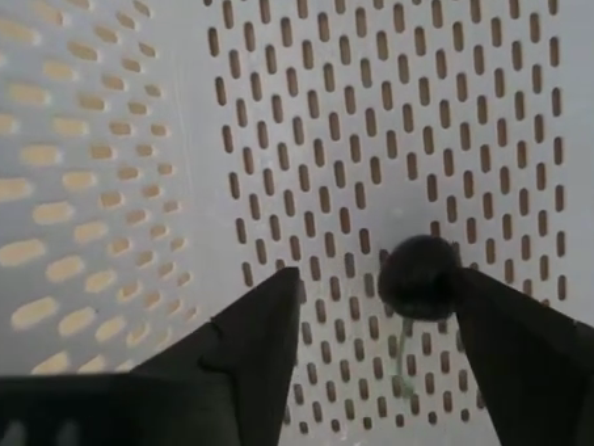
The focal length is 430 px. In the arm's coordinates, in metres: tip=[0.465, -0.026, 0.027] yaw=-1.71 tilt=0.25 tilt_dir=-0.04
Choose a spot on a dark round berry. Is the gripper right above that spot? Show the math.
Dark round berry: pixel (418, 277)
Going straight down, the gripper lands at: (380, 282)
Error right in the picture ≈ 0.010 m
Error up in the picture ≈ 0.002 m
Picture right, in the arm's axes = (cos(yaw), sin(yaw)) = (cos(-1.71), sin(-1.71)) = (-0.139, -0.990)
Picture up, in the arm's axes = (-sin(yaw), cos(yaw)) = (0.990, -0.139)
Move = error right × picture right + error up × picture up = 0.010 × (-0.139, -0.990) + 0.002 × (0.990, -0.139) = (0.001, -0.010) m
Target = tip + move = (0.465, -0.026) + (0.001, -0.010) = (0.466, -0.036) m
Distance to move = √(0.001² + (-0.010)²) = 0.010 m
Lined up (within 0.02 m)? 0.010 < 0.02, so yes
